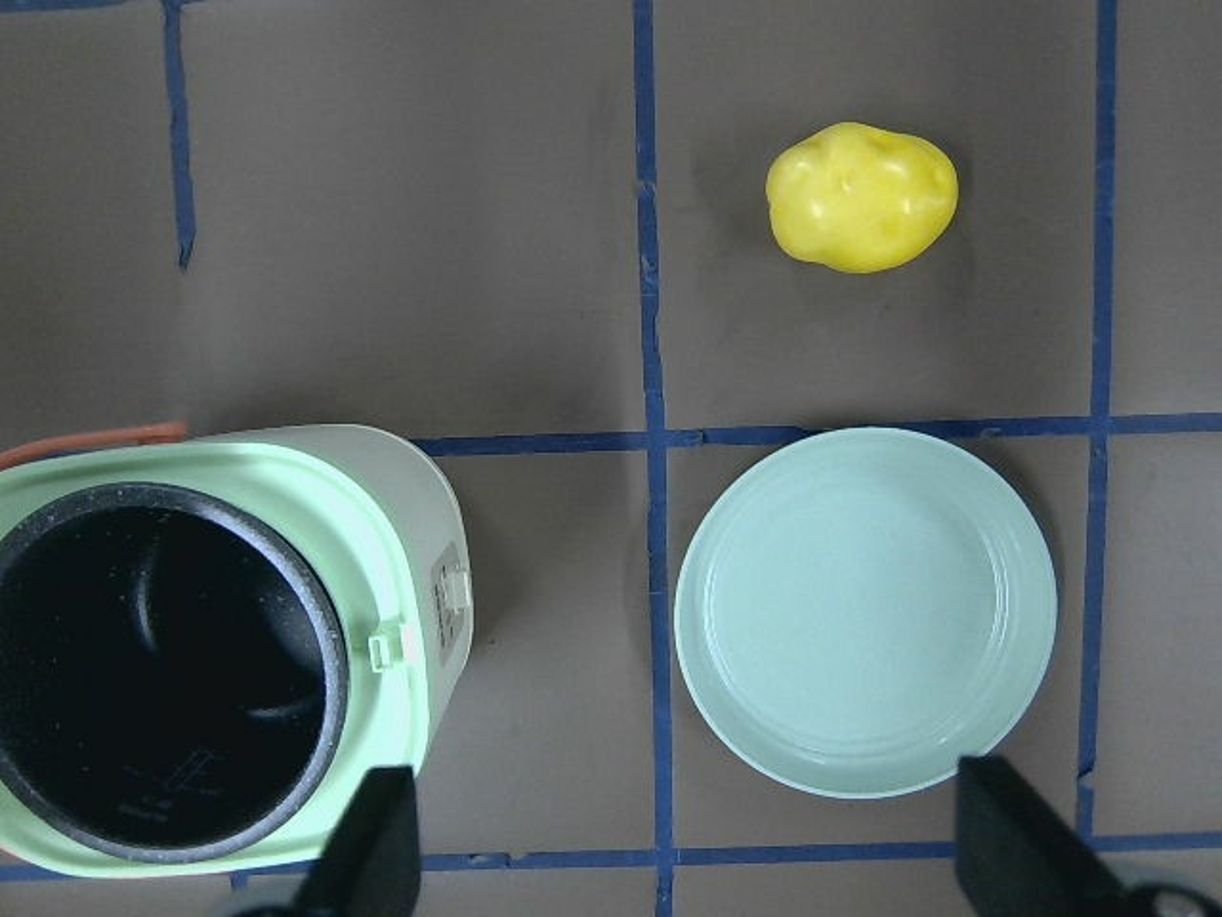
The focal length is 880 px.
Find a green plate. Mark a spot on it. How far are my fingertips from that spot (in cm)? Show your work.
Where the fingertips would meet: at (682, 784), depth ≈ 16.0 cm
Green plate: at (867, 597), depth ≈ 48.3 cm
Ahead = object depth − fingertip depth = 48.3 − 16.0 = 32.3 cm
Right of the fingertips ≈ 12.3 cm
Down from the fingertips ≈ 1.9 cm
Total distance = √(ahead² + right² + down²) = √(32.3² + 12.3² + 1.9²) = 34.6 cm
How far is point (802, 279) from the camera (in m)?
0.47
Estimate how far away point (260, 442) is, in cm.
31.6
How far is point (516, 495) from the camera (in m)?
0.49
